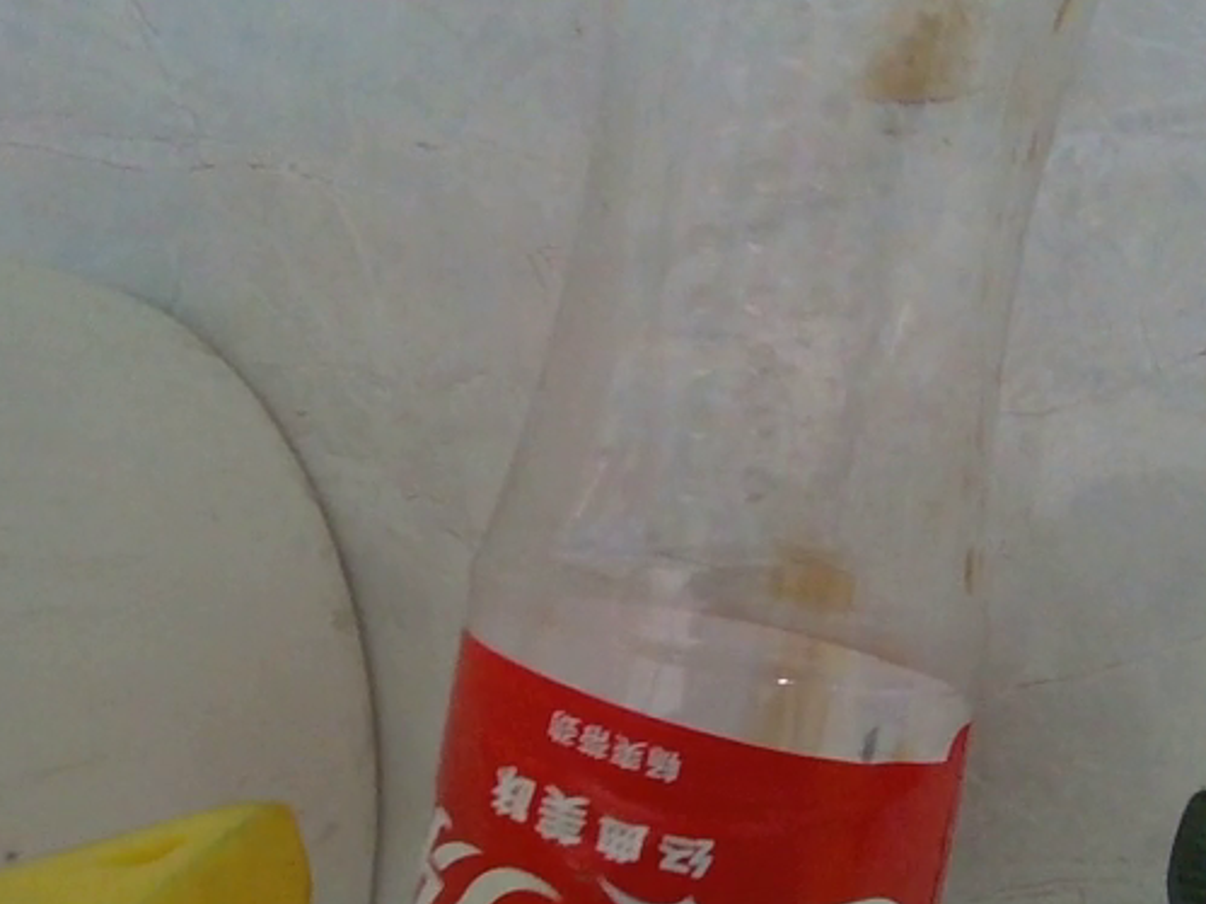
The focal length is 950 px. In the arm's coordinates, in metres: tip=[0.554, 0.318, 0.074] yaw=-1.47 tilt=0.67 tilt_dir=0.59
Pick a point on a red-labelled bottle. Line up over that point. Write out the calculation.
Red-labelled bottle: at (721, 653)
Going straight down, the gripper lands at: (738, 847)
Offset right in the picture ≈ 0.001 m
Offset up in the picture ≈ 0.019 m
Picture right, in the arm's axes = (cos(yaw), sin(yaw)) = (cos(-1.47), sin(-1.47)) = (0.101, -0.995)
Picture up, in the arm's axes = (-sin(yaw), cos(yaw)) = (0.995, 0.101)
Move = offset right × picture right + offset up × picture up = 0.001 × (0.101, -0.995) + 0.019 × (0.995, 0.101) = (0.019, 0.001) m
Goal = tip + move = (0.554, 0.318) + (0.019, 0.001) = (0.573, 0.319) m
Distance to move = √(0.019² + 0.001²) = 0.019 m
Lined up already (within 0.02 m)? 0.019 < 0.02, so yes
